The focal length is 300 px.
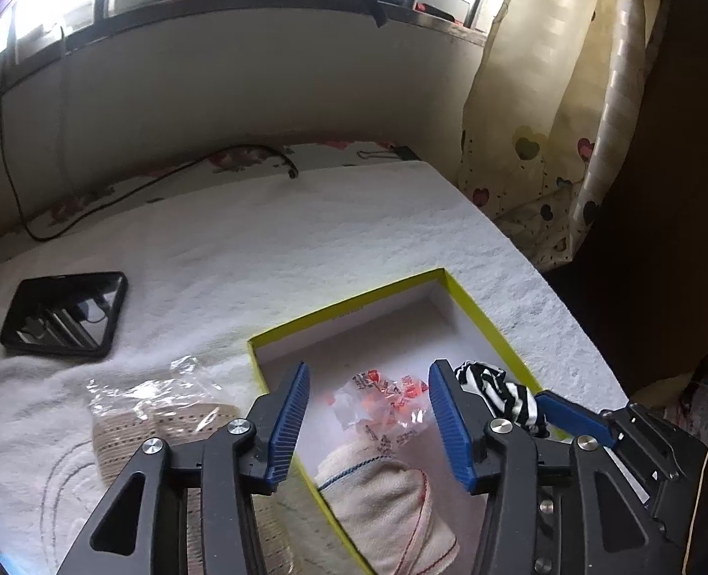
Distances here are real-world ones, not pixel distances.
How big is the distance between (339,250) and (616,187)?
84.6cm

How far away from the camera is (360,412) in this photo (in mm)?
124

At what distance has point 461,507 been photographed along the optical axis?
0.466 feet

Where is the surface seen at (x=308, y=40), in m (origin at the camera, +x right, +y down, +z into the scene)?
(-0.062, -0.311, 0.286)

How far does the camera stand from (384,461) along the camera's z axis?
12.0 cm

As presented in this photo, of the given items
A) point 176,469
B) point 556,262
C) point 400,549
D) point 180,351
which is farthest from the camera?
point 556,262

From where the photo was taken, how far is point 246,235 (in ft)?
0.84

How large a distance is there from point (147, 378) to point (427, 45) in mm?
531

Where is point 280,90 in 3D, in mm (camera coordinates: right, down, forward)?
(-98, -255, 326)

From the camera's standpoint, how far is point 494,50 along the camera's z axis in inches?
13.68

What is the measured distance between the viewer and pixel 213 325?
19.7 centimetres

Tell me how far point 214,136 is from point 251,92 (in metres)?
0.07

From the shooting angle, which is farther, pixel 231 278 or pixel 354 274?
pixel 354 274

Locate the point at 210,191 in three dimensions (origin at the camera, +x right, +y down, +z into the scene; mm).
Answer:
(-156, -104, 291)

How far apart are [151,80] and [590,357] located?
1.852ft

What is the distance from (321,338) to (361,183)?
20.8 centimetres

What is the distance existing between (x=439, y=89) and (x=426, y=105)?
3.9 cm

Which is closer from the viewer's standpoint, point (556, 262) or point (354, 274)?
point (354, 274)

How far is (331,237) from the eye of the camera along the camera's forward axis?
10.70 inches

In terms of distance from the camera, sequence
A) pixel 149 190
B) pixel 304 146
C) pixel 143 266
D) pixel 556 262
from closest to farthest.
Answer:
pixel 143 266 < pixel 149 190 < pixel 304 146 < pixel 556 262

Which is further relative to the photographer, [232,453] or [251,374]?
[251,374]

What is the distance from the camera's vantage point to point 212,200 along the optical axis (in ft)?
0.93

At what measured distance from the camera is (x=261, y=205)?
28.6 cm
